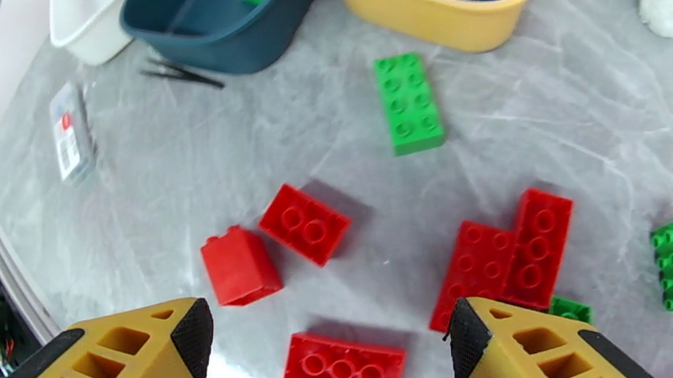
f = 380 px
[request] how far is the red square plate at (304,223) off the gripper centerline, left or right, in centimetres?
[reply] 1.5 cm to the left, more or less.
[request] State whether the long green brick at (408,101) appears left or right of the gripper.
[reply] It's right for the long green brick at (408,101).
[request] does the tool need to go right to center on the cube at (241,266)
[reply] No.
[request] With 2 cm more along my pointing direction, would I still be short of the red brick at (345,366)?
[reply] Yes.
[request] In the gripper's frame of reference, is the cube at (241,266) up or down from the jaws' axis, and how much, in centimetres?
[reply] It's 7.4 cm down in the gripper's frame.
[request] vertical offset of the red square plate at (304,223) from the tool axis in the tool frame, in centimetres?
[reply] It's 5.9 cm down.
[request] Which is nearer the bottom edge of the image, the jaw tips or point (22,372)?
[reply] Point (22,372) is nearer the bottom of the image than the jaw tips.
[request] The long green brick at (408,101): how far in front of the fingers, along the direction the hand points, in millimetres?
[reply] 156 mm ahead.
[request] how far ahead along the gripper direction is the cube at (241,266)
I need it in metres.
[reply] 0.086 m more.
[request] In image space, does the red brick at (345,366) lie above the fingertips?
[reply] No.
